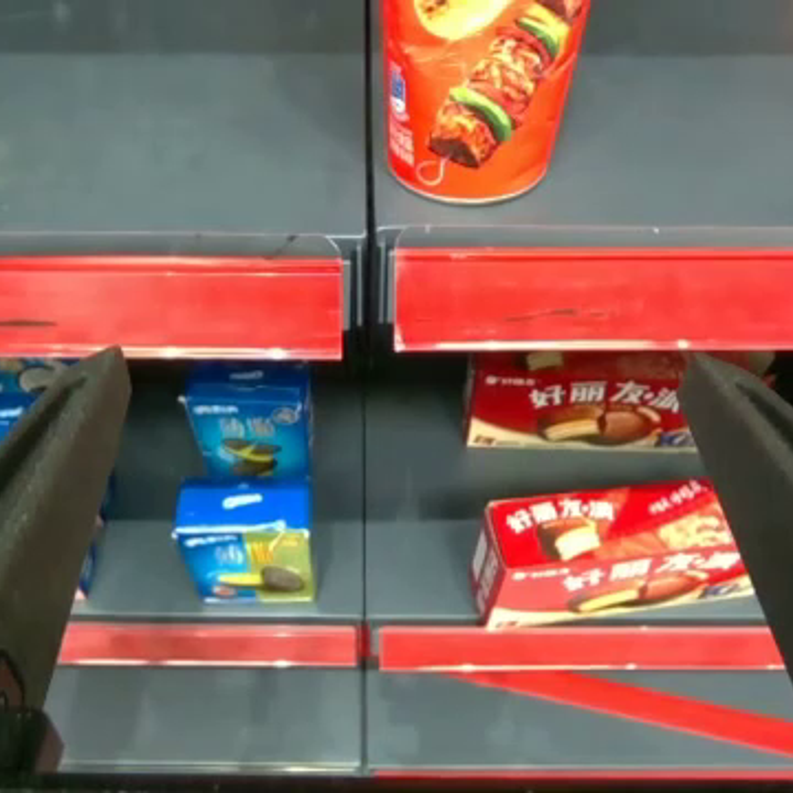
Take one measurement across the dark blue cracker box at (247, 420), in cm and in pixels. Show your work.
True span ≈ 9.9 cm
Opposite edges: (190, 420), (309, 420)
Span in the image = 309 − 190 = 119 px
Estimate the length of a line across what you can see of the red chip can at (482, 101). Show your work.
True span ≈ 6.4 cm
Opposite edges: (388, 101), (562, 101)
Span in the image = 562 − 388 = 174 px
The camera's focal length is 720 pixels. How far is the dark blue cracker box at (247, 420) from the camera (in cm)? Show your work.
Depth = focal length × true span ÷ span in the image = 720 × 9.9 ÷ 119 = 59.9 cm
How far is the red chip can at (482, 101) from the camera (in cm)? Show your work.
Depth = focal length × true span ÷ span in the image = 720 × 6.4 ÷ 174 = 26.5 cm
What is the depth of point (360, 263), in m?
0.279
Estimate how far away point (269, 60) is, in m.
0.359
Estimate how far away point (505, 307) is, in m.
0.282
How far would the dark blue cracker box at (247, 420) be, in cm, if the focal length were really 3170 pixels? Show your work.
Depth = focal length × true span ÷ span in the image = 3170 × 9.9 ÷ 119 = 263.7 cm
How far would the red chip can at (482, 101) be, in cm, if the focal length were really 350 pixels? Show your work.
Depth = focal length × true span ÷ span in the image = 350 × 6.4 ÷ 174 = 12.9 cm
